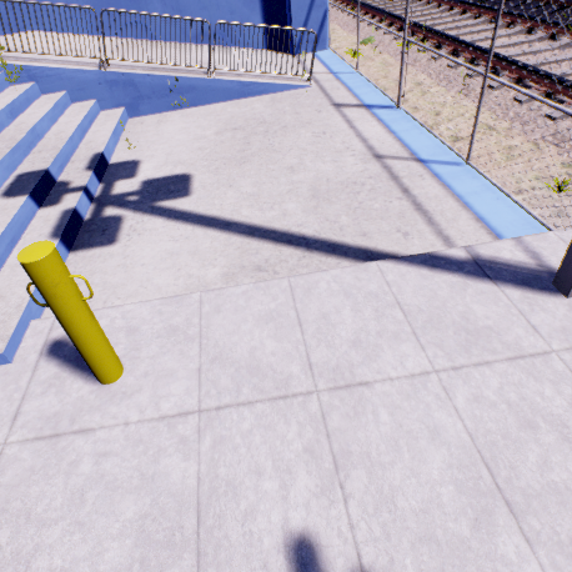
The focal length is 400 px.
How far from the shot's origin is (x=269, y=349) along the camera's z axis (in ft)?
10.2

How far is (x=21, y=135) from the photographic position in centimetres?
575

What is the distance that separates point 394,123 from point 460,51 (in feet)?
11.5

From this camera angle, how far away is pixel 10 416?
282 centimetres

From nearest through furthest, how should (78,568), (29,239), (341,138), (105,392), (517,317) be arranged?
(78,568) < (105,392) < (517,317) < (29,239) < (341,138)

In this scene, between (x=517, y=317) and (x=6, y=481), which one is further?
(x=517, y=317)

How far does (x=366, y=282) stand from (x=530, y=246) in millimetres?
1516

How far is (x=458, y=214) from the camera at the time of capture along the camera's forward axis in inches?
173

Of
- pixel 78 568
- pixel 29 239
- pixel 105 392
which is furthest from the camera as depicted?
pixel 29 239

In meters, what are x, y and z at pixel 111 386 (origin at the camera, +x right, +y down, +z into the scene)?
(-1.32, 0.76, 2.95)

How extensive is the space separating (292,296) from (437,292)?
1193 mm

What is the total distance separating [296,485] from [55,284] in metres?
1.85

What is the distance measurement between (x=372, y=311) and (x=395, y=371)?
1.93 ft

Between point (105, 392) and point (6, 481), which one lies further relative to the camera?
point (105, 392)

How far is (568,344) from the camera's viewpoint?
2926mm

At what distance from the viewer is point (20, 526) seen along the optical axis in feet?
7.42

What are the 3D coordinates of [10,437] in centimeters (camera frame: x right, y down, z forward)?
(-193, 106, 269)

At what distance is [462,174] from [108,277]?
4321 mm

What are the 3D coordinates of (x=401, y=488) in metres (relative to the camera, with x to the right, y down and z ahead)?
(0.63, 1.12, 2.29)

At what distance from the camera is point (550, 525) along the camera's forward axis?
2.13 meters

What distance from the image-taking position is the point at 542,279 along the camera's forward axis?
3.42m

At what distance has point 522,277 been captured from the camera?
3.45 m

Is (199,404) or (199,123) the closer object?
(199,404)
